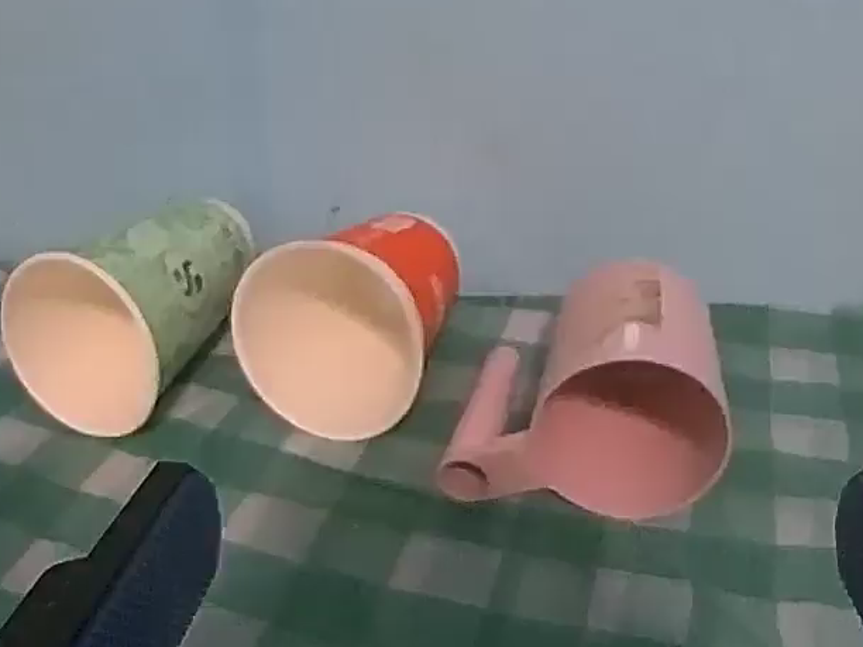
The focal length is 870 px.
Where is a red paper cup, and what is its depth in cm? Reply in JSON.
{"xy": [334, 320], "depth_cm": 38.9}
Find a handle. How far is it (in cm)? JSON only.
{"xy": [482, 461], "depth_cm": 32.0}
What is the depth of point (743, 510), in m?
0.326
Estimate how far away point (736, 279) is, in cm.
46.0
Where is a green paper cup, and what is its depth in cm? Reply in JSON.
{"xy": [114, 346], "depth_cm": 38.8}
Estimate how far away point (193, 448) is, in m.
0.345
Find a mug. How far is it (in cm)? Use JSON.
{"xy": [632, 410], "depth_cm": 35.8}
